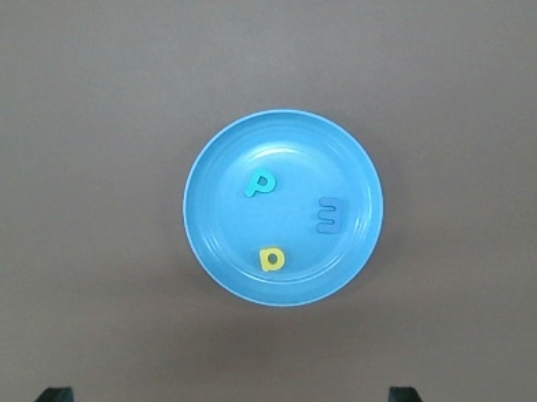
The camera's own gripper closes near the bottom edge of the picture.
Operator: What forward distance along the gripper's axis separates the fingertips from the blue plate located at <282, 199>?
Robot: 38.6 cm
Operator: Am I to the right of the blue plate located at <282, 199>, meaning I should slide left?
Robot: no
